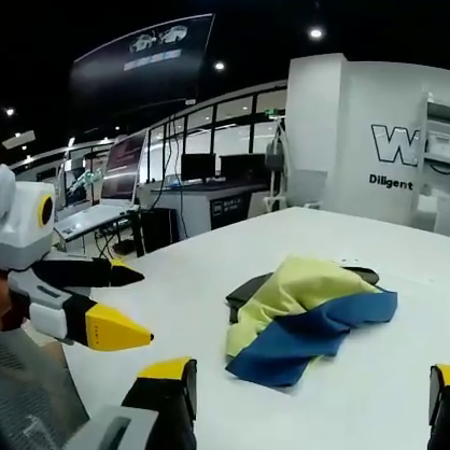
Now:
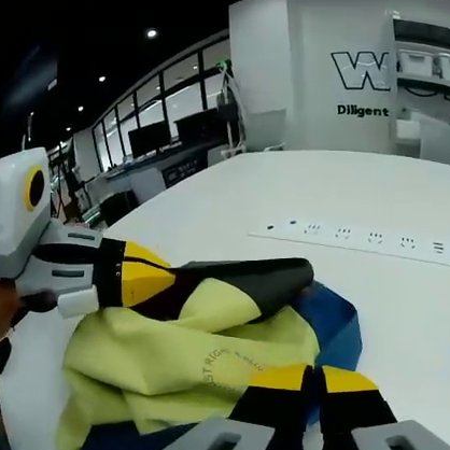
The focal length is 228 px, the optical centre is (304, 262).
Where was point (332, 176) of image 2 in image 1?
[372, 238]
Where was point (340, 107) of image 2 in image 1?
[372, 176]
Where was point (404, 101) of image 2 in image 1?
[427, 178]
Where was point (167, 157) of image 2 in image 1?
[216, 190]
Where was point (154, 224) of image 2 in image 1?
[254, 242]
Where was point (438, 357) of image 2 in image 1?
[428, 314]
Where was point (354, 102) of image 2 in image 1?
[385, 174]
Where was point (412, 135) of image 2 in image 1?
[430, 209]
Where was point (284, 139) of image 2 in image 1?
[322, 198]
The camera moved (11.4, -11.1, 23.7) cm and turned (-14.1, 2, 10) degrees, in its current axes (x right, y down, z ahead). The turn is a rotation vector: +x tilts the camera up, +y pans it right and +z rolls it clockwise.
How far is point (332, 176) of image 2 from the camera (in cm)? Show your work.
Match in image 1: (372, 238)
Lens distortion: too large to triangulate
Depth by eye ~ 50.0 cm
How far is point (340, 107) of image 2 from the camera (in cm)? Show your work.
Match in image 1: (372, 176)
Lens distortion: too large to triangulate
Depth by eye ~ 192.6 cm
